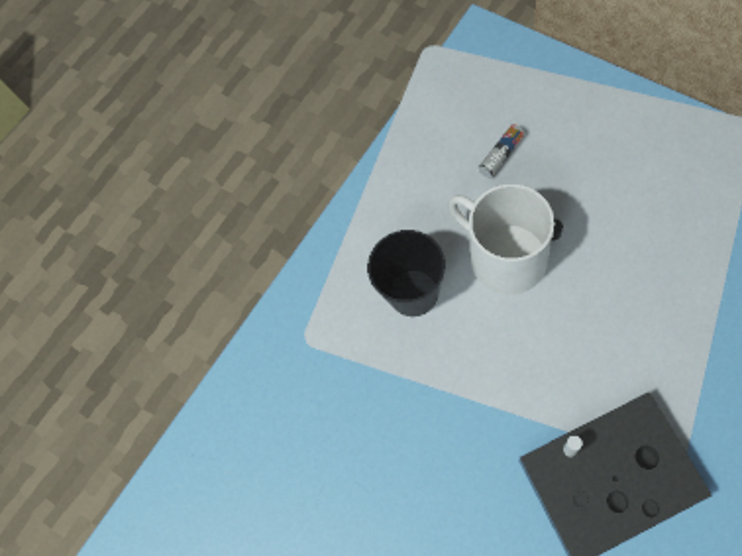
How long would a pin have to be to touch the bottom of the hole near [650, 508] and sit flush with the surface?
0.4 in
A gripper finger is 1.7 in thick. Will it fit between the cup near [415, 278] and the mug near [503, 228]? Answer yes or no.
no
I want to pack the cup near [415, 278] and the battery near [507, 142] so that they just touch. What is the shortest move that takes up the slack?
5.3 in
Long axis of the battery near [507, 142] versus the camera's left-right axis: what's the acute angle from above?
52°
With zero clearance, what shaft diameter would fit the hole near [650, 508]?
0.6 in
